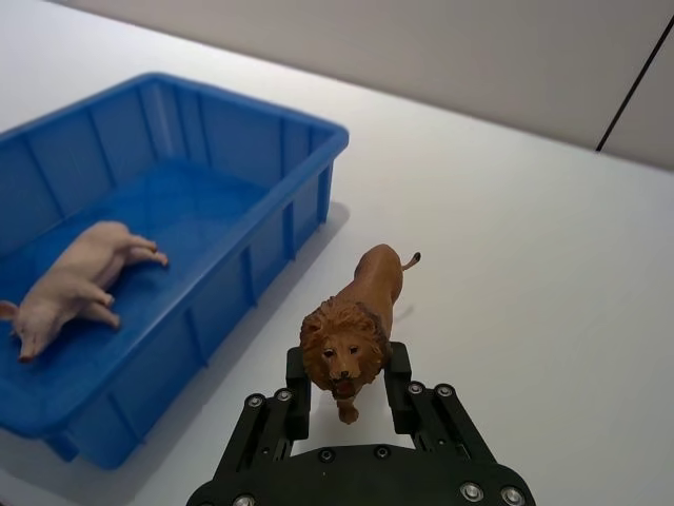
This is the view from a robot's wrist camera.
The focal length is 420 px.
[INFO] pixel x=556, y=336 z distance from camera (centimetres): 26.6
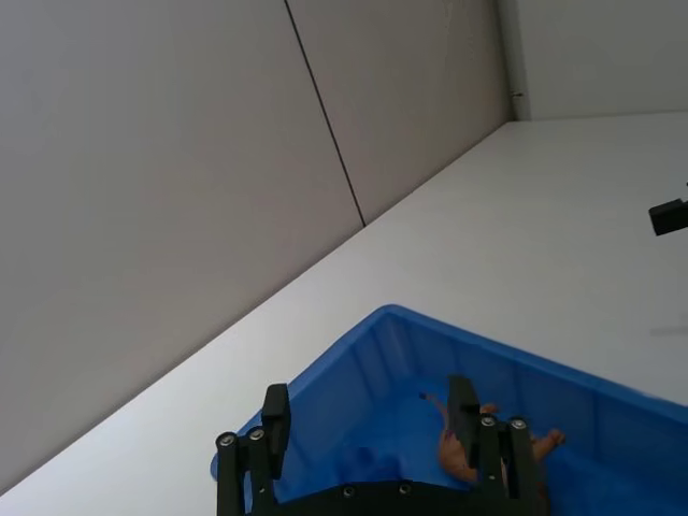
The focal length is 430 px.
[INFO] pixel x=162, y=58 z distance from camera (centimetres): 42.9
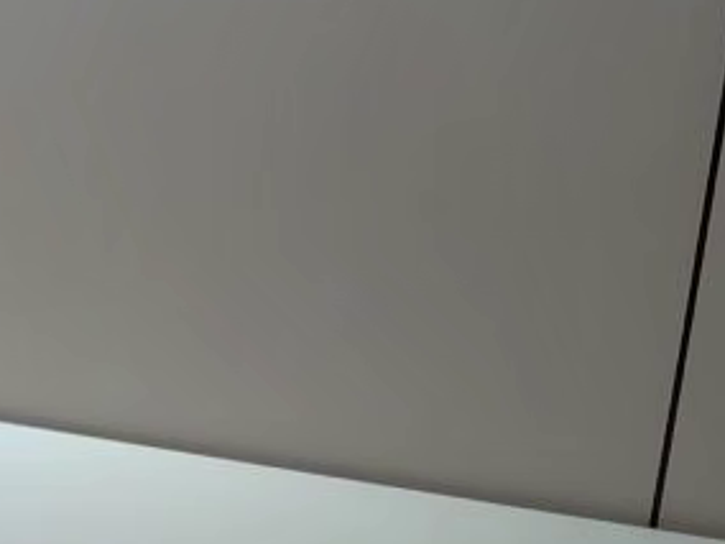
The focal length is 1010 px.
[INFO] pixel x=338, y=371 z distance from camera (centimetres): 60.4
